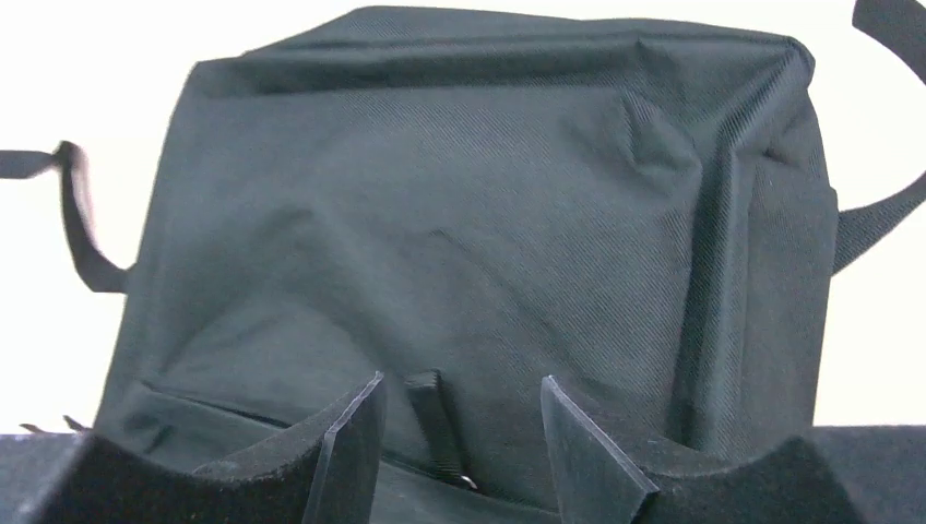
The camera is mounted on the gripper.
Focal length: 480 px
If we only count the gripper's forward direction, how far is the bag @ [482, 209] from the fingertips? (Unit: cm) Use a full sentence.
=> Projected onto the approach axis, the distance from the fingertips to the bag @ [482, 209] comes to 6.1 centimetres.
